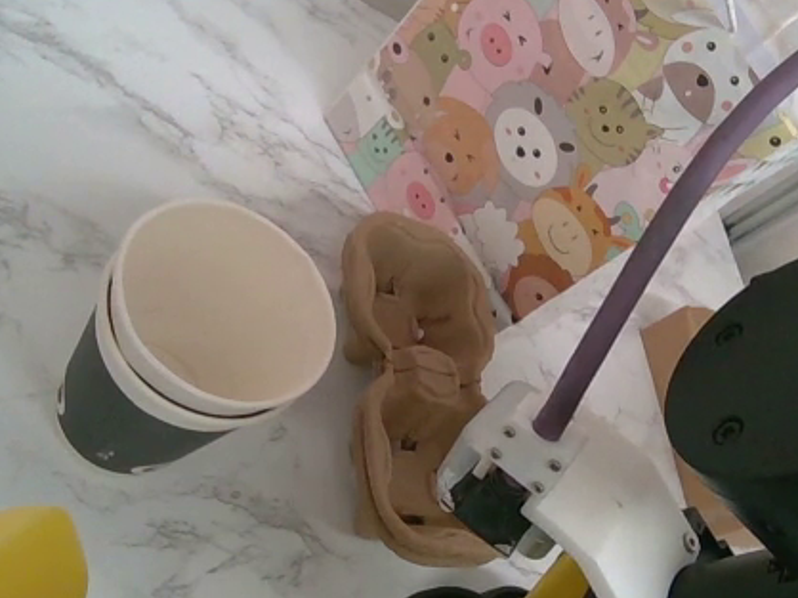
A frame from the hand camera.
The arm's lateral step to align the jaws with the white cup at (222, 314) is 10.8 centimeters to the left.
The off-center distance of the bag at (533, 111) from the gripper centerline is 4.1 centimeters to the right.
Along where the gripper points, the separation between its tips and the bag at (533, 111) is 38.2 centimeters.
Along the tool axis, the white cup at (222, 314) sits beyond the tool tip by 22.3 centimeters.
